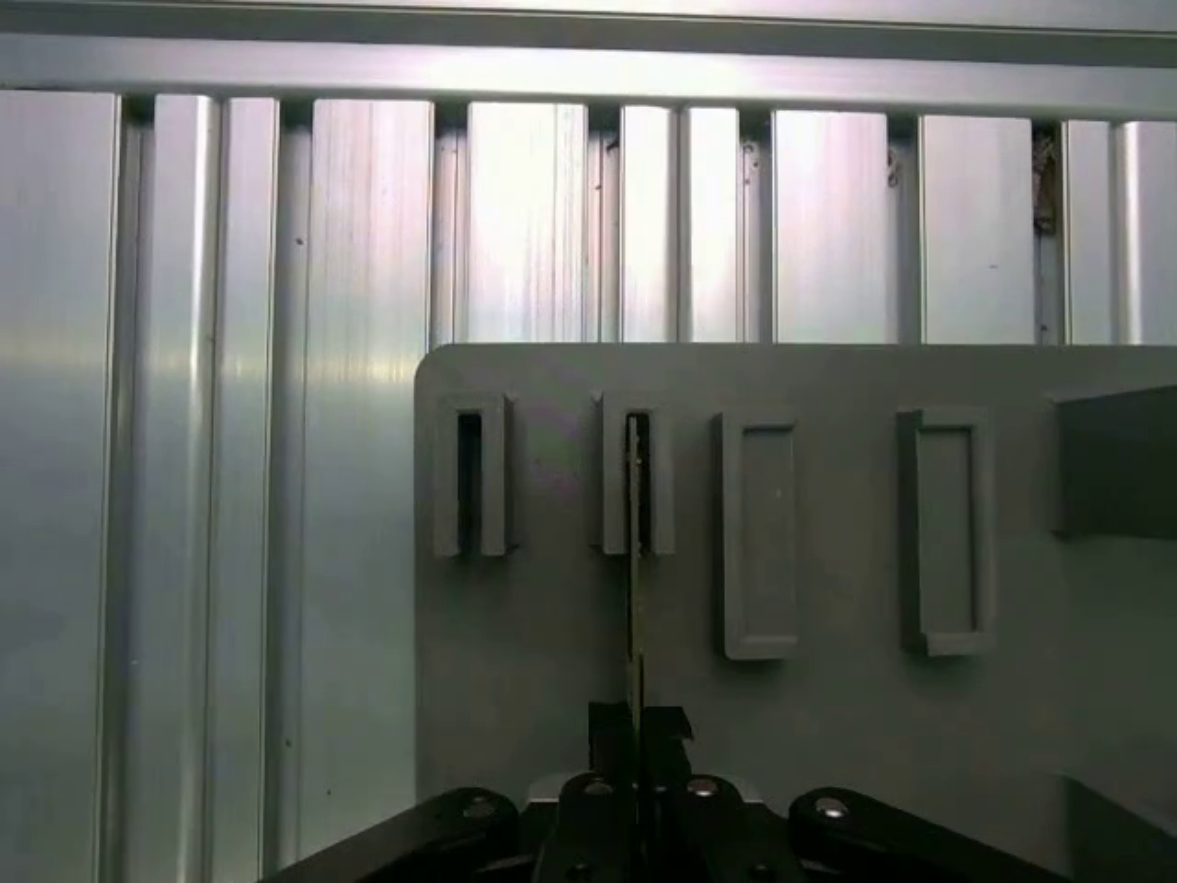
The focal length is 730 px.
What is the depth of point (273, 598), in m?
0.184
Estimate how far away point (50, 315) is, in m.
0.183
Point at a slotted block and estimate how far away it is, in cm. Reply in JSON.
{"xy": [657, 470], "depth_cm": 15.6}
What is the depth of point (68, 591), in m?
0.180
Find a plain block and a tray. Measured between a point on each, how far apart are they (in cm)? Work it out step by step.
Plain block: pixel (758, 534), depth ~ 17.1 cm
Tray: pixel (536, 644), depth ~ 17.7 cm
Difference across the image ~ 5.9 cm
Depth difference = 17.7 - 17.1 = 0.6 cm
Distance = sqrt(difference across the image**2 + depth difference**2) = sqrt(5.9**2 + 0.6**2) = 5.9 cm
